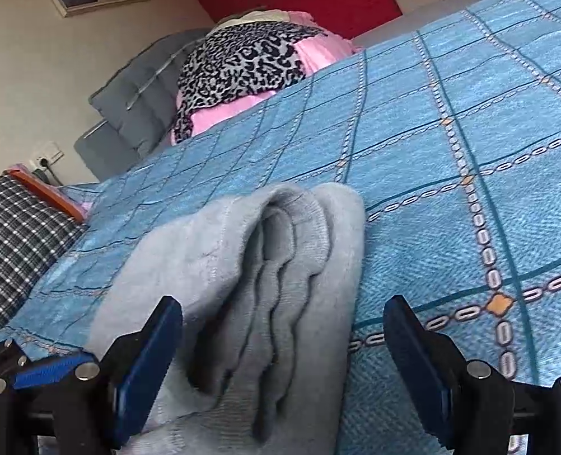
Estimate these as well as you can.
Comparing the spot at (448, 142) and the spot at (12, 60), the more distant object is the spot at (12, 60).
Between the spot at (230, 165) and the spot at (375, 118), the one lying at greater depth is the spot at (230, 165).
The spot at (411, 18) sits 195.7 centimetres from the camera.
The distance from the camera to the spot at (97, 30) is 174.8 centimetres.
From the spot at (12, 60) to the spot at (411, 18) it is 247.0 centimetres.
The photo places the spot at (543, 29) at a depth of 33.8 centimetres.
